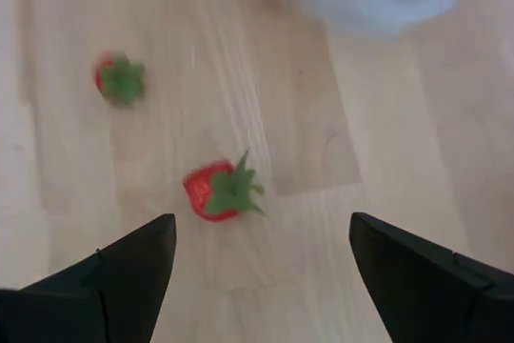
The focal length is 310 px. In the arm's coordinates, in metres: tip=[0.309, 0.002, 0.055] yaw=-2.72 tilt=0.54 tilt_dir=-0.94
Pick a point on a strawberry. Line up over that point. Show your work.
Strawberry: pixel (220, 191)
Spot straight below the gripper: (265, 224)
Offset right in the picture ≈ -0.022 m
Offset up in the picture ≈ 0.017 m
Picture right, in the arm's axes = (cos(yaw), sin(yaw)) = (cos(-2.72), sin(-2.72)) = (-0.912, -0.409)
Picture up, in the arm's axes = (-sin(yaw), cos(yaw)) = (0.409, -0.912)
Move = offset right · picture right + offset up · picture up = -0.022 · (-0.912, -0.409) + 0.017 · (0.409, -0.912) = (0.027, -0.007) m
New position = tip + move = (0.309, 0.002) + (0.027, -0.007) = (0.336, -0.005) m
Length of the move = √(0.027² + (-0.007)²) = 0.028 m
Already lined up (within 0.02 m)? 0.028 ≥ 0.02, so no
